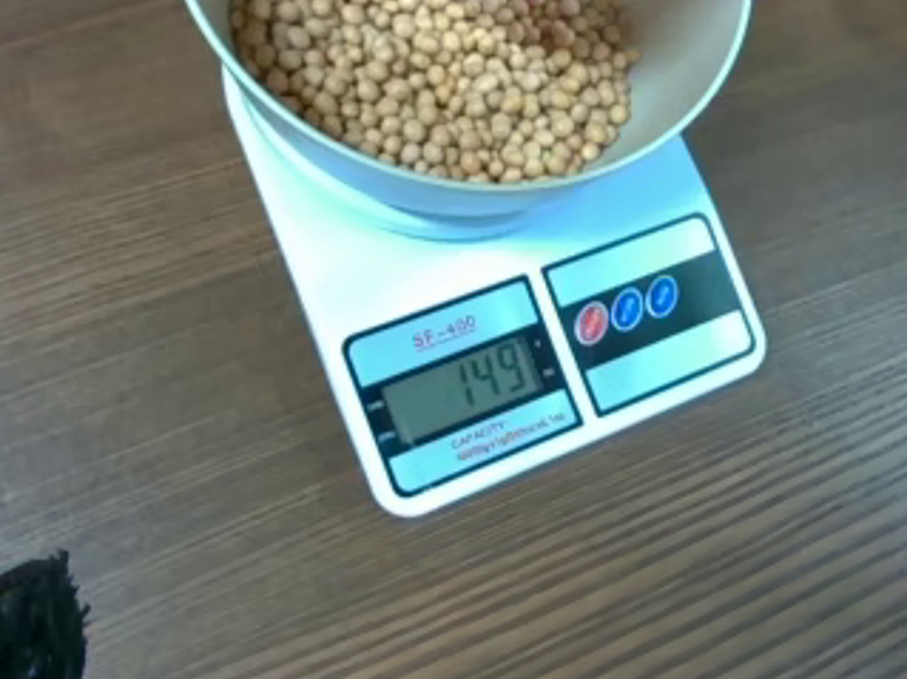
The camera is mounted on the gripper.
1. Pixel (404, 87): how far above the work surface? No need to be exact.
0.06 m
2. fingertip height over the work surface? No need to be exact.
0.22 m
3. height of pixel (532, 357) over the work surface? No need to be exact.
0.02 m
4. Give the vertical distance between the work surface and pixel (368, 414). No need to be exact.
0.02 m
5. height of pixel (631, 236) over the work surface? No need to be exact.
0.02 m
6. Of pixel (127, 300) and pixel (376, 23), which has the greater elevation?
pixel (376, 23)
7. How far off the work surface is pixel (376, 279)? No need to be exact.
0.02 m
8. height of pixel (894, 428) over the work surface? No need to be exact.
0.00 m
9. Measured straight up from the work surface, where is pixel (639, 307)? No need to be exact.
0.02 m
